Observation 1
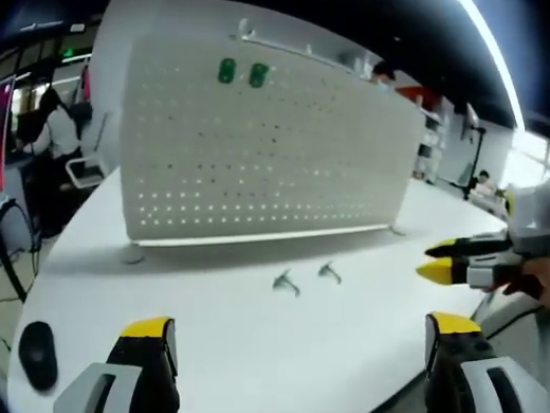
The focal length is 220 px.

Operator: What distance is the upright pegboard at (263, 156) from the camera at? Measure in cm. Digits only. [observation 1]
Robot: 40.1
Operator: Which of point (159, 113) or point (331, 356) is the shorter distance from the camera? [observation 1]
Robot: point (331, 356)
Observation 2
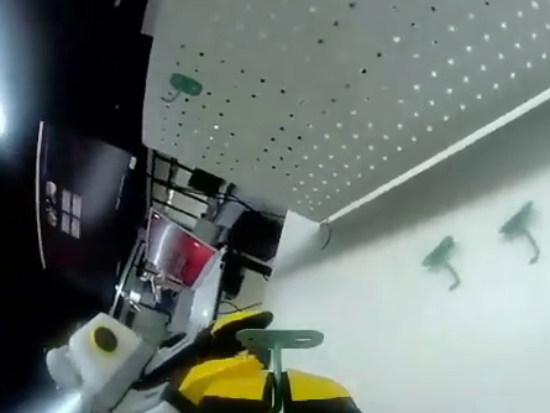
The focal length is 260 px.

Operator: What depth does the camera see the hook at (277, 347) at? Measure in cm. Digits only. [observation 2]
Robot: 12.7
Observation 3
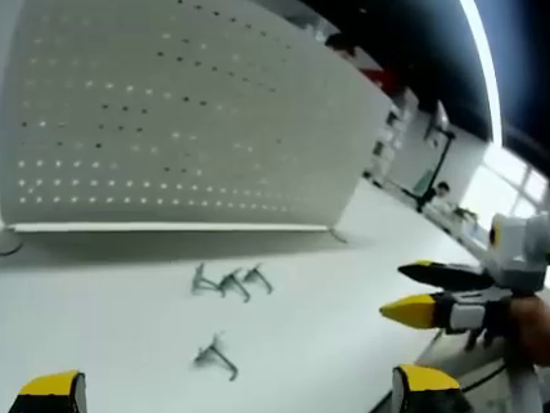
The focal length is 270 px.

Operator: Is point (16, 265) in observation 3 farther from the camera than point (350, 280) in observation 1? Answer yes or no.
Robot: No.
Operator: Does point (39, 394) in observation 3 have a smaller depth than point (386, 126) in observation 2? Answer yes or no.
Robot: Yes.
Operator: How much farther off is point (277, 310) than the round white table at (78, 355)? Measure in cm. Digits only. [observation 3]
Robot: 17.4
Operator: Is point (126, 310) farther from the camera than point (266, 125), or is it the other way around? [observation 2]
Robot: point (126, 310)
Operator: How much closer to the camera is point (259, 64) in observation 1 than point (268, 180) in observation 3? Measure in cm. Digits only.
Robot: 17.3
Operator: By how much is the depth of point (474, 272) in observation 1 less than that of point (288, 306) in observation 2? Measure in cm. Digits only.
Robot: 33.3
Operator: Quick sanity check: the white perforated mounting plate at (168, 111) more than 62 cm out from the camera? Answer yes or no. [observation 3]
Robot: No.
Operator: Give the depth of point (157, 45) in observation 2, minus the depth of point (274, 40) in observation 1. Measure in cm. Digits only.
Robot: -208.4
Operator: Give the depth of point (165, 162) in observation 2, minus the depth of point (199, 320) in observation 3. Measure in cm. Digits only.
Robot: 506.4
